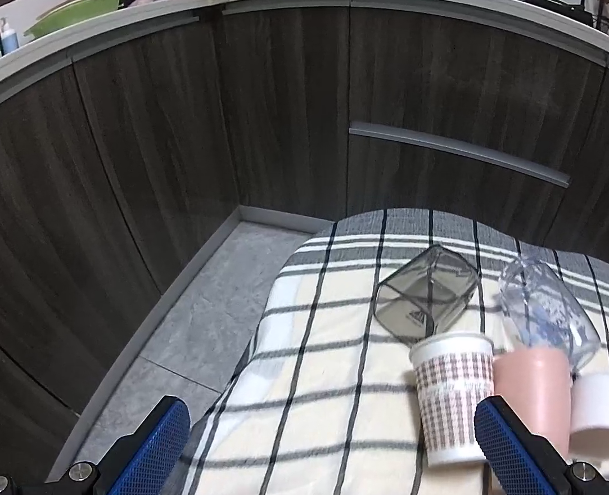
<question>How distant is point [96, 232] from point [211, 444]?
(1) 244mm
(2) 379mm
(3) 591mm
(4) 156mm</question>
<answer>(3)</answer>
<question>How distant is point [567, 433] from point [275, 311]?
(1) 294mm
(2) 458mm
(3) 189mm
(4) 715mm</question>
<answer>(1)</answer>
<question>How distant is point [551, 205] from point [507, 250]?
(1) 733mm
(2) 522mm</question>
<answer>(2)</answer>
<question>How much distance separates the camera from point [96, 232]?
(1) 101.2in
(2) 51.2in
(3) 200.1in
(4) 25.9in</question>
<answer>(4)</answer>
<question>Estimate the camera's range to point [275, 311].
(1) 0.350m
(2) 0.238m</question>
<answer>(1)</answer>
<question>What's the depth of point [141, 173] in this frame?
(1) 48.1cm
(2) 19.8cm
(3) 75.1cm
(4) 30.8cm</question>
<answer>(3)</answer>
